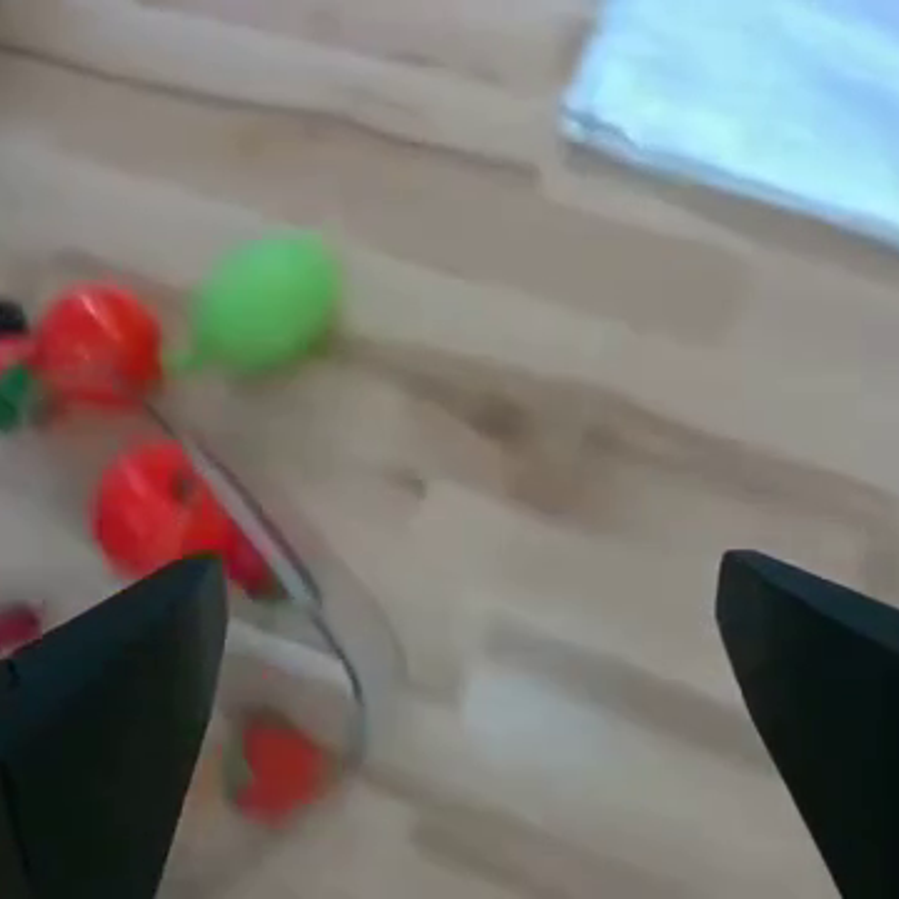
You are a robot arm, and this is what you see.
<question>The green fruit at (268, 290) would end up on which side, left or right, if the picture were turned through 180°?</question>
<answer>right</answer>
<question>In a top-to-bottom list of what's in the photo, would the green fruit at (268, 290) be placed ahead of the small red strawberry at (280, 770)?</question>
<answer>yes</answer>
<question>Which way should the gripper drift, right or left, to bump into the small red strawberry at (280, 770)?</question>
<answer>left</answer>
